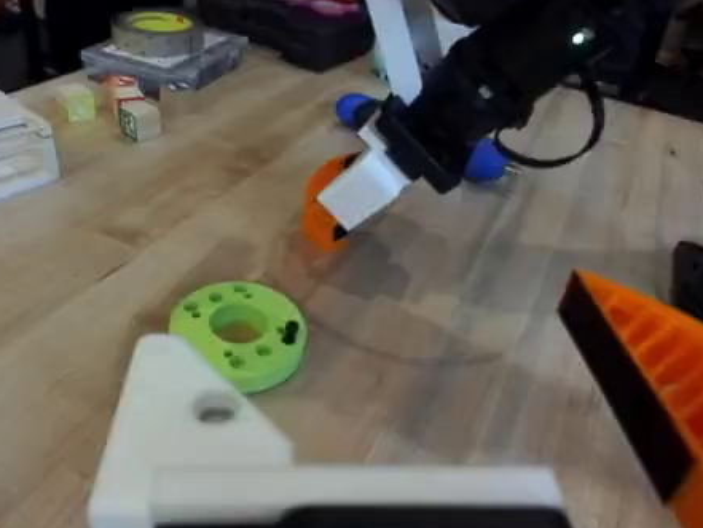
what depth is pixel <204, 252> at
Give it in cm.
about 45.5 centimeters

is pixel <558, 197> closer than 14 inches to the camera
no

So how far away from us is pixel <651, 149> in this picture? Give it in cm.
about 76.7 centimeters

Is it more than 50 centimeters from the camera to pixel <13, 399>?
no

